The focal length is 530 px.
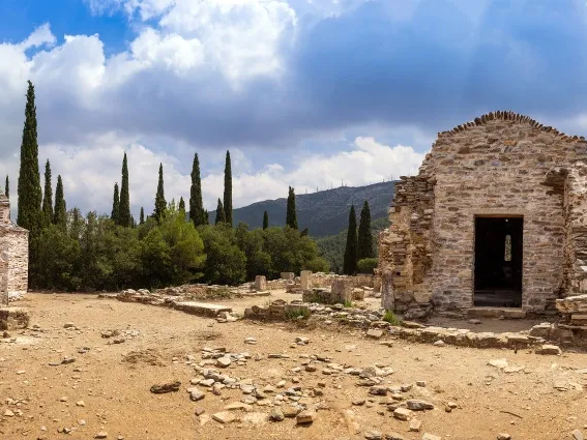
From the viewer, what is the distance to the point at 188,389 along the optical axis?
26.2 feet

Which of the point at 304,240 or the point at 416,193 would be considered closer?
the point at 416,193

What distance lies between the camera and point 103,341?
38.4 ft

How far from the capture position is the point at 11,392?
8125 millimetres

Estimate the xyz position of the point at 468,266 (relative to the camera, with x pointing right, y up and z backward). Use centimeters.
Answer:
(438, -117, -1301)

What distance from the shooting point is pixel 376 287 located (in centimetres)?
2508

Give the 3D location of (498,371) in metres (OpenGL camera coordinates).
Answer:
(3.32, -2.45, -8.40)

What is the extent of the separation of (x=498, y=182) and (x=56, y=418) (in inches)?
424

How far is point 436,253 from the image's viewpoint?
43.5ft

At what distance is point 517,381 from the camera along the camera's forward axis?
7.91 m

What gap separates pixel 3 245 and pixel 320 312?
11601mm

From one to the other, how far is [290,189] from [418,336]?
34.1 meters

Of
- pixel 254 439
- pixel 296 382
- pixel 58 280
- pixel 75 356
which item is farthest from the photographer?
pixel 58 280

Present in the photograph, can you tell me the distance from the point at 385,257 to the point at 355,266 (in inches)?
1075

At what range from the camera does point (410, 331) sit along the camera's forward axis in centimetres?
1062

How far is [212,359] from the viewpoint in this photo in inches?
369

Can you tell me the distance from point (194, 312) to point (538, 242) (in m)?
9.98

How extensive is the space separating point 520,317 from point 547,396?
5.49 m

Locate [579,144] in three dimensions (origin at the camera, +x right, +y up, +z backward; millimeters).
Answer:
(7065, 1868, -12710)

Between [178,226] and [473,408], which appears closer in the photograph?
[473,408]

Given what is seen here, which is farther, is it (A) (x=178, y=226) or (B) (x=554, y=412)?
(A) (x=178, y=226)

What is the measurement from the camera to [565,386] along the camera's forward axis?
24.8 feet

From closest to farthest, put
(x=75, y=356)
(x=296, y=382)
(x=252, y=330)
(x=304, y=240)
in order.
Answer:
1. (x=296, y=382)
2. (x=75, y=356)
3. (x=252, y=330)
4. (x=304, y=240)
